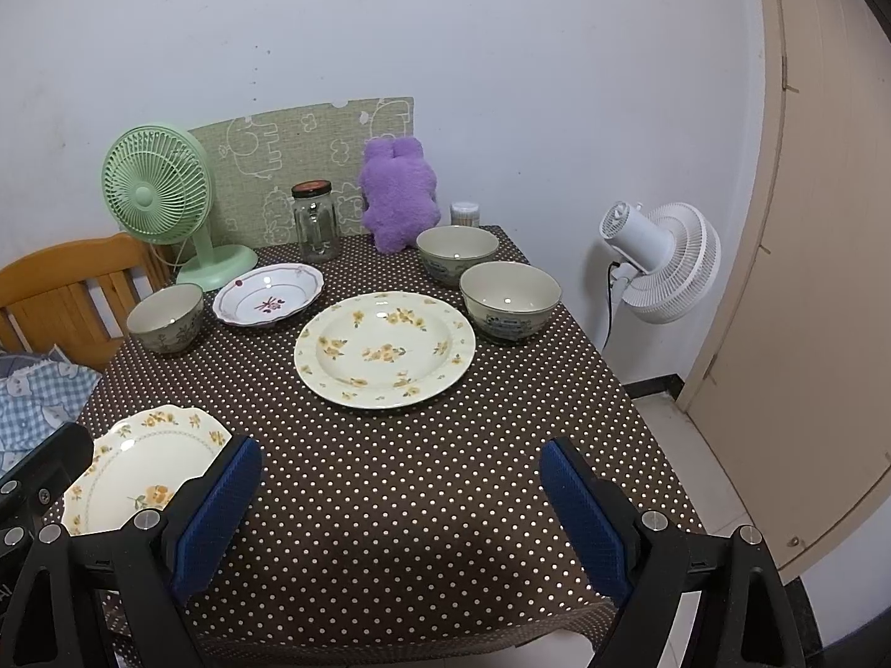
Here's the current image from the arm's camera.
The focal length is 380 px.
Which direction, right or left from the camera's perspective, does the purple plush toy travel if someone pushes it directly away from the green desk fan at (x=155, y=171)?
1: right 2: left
1
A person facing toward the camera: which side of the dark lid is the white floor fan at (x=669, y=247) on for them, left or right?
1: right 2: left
2
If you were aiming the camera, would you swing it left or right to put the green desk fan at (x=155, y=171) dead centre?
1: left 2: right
1
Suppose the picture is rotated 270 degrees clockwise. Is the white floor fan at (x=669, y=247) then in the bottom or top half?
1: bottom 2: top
2
